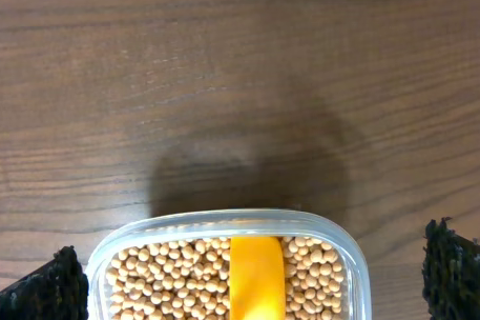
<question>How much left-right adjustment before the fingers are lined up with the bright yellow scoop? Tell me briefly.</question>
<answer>About 0.9 centimeters to the right.</answer>
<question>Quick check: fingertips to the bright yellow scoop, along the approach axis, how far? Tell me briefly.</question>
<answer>Looks like 7.2 centimeters.</answer>
